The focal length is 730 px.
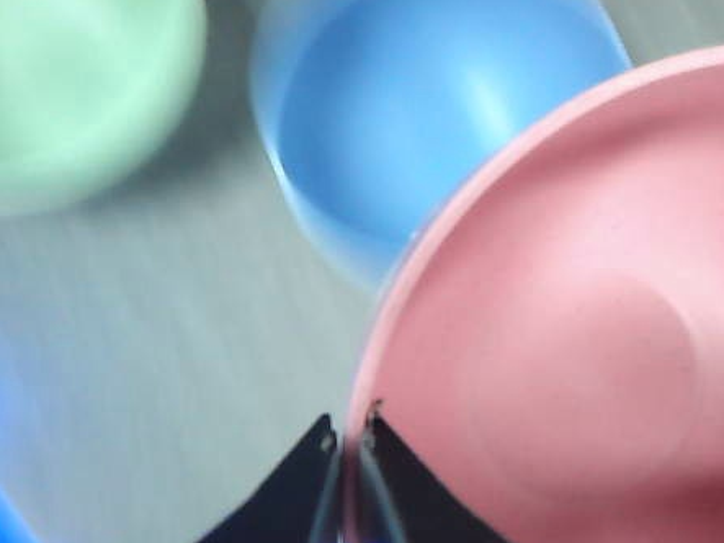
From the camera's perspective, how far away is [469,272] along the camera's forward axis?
158 millimetres

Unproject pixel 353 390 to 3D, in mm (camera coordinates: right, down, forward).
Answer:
(-1, 20, 120)

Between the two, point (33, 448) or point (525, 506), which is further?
point (33, 448)

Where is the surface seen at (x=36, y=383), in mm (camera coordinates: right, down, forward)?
(-146, 51, 329)

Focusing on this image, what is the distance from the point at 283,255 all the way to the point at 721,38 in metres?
0.254

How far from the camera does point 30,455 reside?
326mm

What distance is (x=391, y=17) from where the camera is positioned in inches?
13.01

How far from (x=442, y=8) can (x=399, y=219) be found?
3.75 inches

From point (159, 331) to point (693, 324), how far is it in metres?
0.238

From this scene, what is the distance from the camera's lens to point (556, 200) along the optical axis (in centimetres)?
15.7

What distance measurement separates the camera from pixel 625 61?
0.990 ft

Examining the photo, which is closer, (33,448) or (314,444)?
(314,444)

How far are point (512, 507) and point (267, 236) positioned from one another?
0.211m

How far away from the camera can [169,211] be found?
34.6cm

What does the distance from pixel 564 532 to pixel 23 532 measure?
25.5 centimetres

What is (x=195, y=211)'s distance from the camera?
347mm

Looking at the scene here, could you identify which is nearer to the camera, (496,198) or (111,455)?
(496,198)

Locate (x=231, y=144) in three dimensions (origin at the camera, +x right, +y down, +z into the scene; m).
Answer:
(-0.063, -0.061, 0.353)

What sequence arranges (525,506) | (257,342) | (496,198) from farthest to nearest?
1. (257,342)
2. (525,506)
3. (496,198)

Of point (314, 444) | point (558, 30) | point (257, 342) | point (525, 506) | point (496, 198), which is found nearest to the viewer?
point (314, 444)

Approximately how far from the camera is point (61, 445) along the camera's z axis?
0.328 meters

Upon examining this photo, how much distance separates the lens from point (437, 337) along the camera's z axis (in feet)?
0.516

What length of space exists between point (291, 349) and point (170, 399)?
6.0cm
